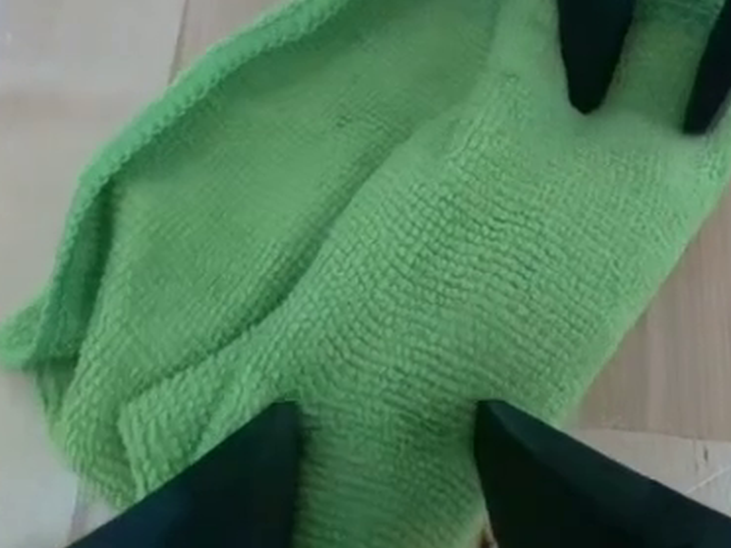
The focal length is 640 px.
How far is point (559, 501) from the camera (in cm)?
7.4
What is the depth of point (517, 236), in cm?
12.4
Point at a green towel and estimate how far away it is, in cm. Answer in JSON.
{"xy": [376, 242], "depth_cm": 12.4}
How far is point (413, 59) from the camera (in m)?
0.146
